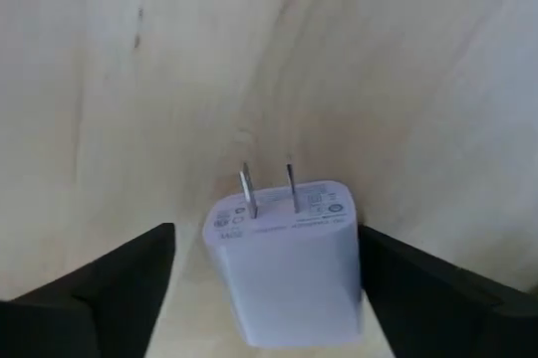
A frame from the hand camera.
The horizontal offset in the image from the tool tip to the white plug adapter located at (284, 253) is 0.3 cm right.
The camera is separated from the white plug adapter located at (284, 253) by 8.5 cm.
